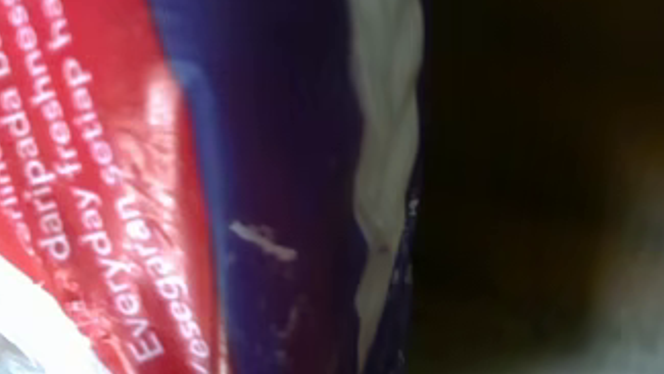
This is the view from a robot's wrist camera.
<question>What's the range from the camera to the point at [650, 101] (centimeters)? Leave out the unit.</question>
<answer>10.7</answer>
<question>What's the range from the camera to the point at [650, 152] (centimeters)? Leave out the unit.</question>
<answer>10.9</answer>
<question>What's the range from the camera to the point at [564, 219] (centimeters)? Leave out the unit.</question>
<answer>11.7</answer>
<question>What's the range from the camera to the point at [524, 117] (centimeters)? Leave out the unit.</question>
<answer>11.6</answer>
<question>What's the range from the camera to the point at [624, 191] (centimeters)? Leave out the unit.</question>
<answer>11.2</answer>
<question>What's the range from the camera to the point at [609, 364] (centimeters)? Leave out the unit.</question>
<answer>12.0</answer>
